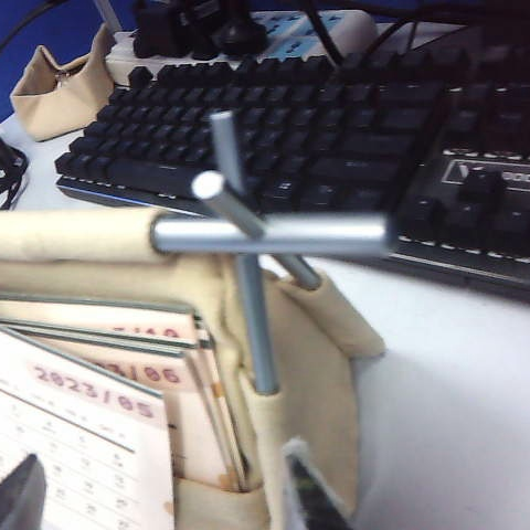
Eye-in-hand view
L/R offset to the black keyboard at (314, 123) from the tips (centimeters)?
6.7 right
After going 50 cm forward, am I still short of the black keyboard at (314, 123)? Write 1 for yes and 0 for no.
0
